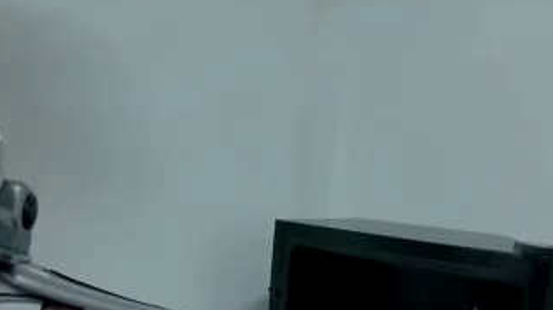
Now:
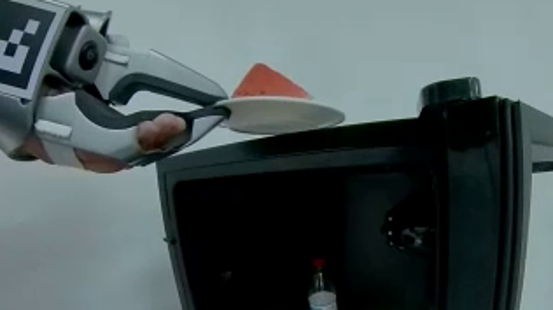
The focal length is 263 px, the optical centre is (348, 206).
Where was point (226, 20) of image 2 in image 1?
[309, 70]
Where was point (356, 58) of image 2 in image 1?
[429, 138]
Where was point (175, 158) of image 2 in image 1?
[302, 226]
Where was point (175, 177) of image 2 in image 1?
[296, 242]
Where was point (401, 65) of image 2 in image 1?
[468, 153]
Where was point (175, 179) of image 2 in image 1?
[295, 243]
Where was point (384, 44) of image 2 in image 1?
[456, 131]
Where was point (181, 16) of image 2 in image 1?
[273, 61]
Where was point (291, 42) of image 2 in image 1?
[370, 109]
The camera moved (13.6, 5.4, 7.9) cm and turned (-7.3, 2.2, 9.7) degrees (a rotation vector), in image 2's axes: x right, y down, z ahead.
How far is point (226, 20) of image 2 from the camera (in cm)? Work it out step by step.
Same point in image 1: (309, 70)
Lens distortion: too large to triangulate
Estimated depth: about 70.0 cm
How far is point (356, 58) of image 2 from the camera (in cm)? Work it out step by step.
Same point in image 1: (429, 138)
Lens distortion: too large to triangulate
Estimated depth: about 59.7 cm
